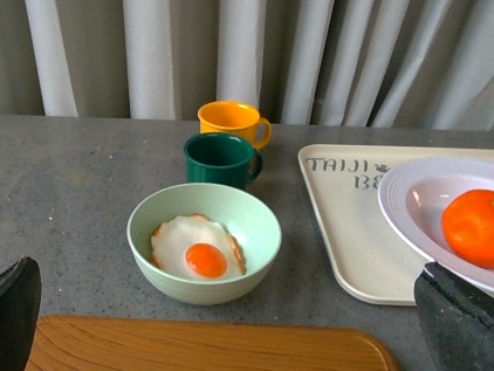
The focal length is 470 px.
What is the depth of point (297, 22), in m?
0.609
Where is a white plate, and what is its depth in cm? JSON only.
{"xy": [414, 192], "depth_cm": 51.2}
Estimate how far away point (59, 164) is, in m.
0.583
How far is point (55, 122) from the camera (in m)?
0.688
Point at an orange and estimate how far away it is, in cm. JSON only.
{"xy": [488, 225], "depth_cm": 40.4}
